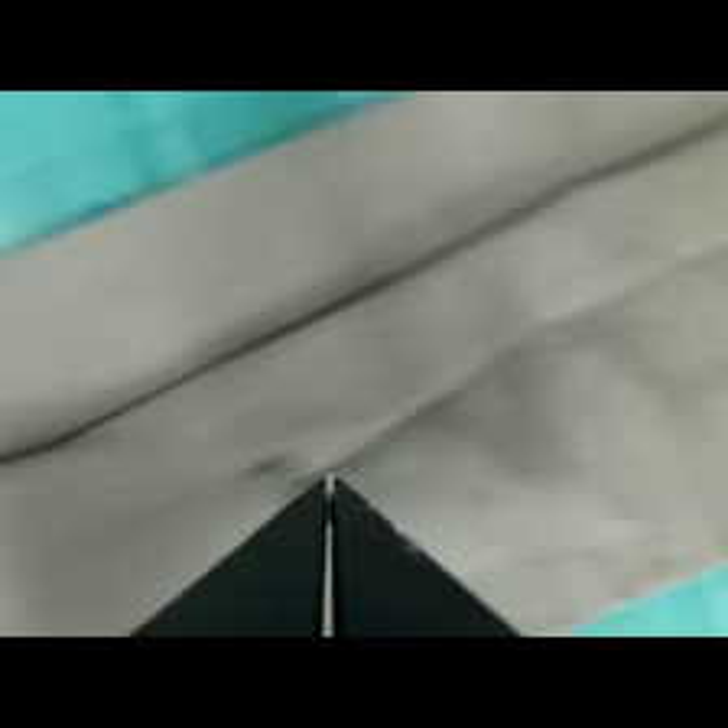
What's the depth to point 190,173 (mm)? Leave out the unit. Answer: 204
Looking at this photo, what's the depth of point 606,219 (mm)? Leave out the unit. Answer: 234
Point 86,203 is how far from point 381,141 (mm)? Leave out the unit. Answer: 80
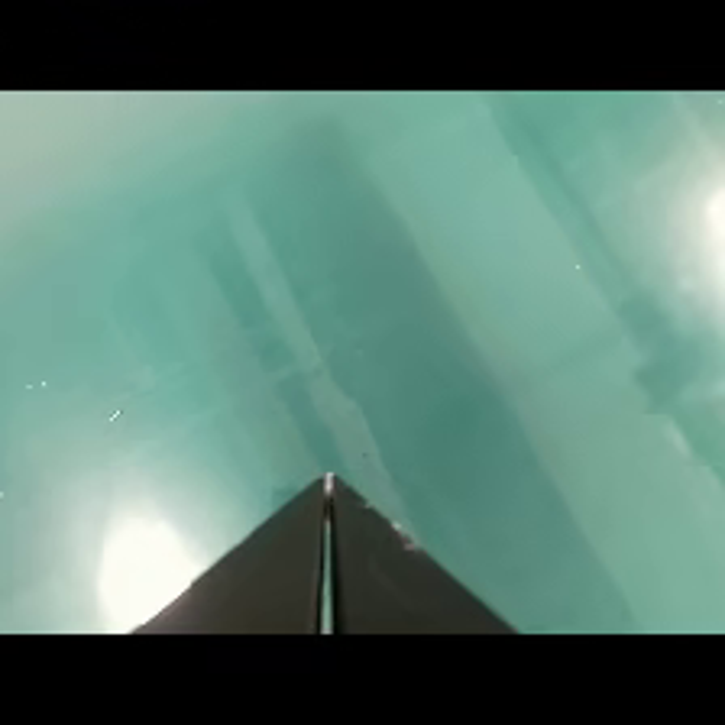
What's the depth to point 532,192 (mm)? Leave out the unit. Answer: 479
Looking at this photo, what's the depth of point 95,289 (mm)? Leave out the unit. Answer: 455
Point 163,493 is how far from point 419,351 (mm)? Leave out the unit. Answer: 167
